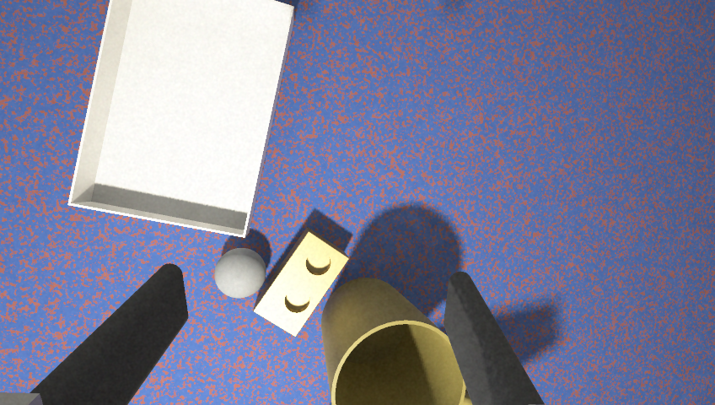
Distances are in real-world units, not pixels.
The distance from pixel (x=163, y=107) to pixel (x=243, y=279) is 0.16 metres.
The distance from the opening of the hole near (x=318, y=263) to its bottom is 0.01 metres.
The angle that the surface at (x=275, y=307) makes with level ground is 0°.
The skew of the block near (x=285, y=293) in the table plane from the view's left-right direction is 55°.
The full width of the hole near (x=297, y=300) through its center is 0.02 metres.
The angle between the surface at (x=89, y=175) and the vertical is 0°.
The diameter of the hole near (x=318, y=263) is 0.02 metres.
